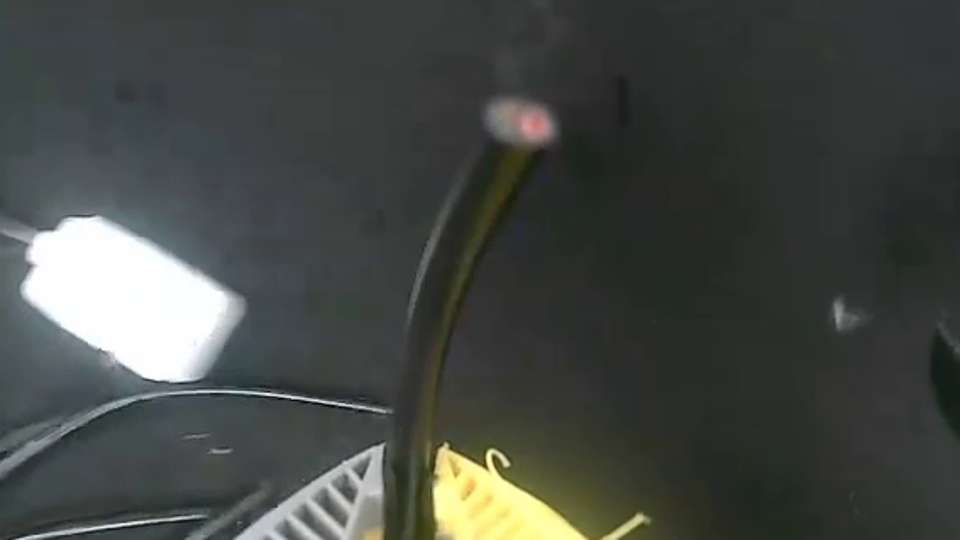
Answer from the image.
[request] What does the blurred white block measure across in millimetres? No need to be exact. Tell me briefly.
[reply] Looks like 35 millimeters.
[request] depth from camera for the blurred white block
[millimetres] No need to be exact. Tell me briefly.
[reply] It's 231 millimeters away.
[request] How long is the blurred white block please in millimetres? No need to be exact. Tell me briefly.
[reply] Looks like 66 millimeters.
